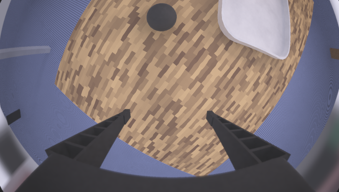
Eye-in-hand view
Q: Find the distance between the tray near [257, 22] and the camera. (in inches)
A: 8.2 inches or so.
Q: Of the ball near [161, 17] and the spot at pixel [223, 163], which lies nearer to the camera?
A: The ball near [161, 17] is closer.
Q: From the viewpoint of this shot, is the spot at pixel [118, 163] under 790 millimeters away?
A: no
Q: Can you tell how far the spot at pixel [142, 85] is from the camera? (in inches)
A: It's roughly 10.2 inches from the lens.
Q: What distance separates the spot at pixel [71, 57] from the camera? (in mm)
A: 233 millimeters.
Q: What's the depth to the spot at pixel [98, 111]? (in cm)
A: I'd estimate 27.9 centimeters.
